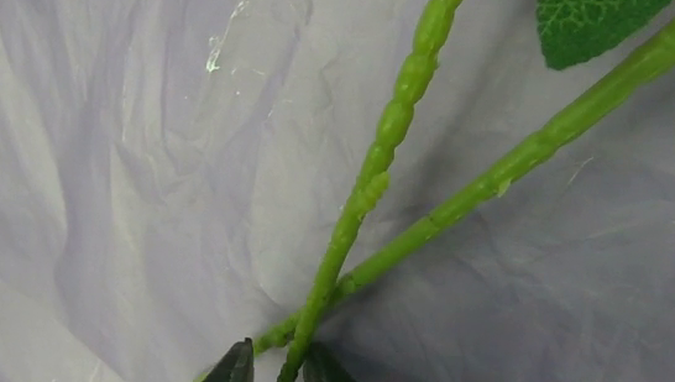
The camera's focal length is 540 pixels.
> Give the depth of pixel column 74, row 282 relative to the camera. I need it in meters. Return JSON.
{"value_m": 0.211}
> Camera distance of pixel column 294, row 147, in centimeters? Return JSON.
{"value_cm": 13.8}
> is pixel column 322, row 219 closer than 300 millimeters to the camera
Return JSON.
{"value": true}
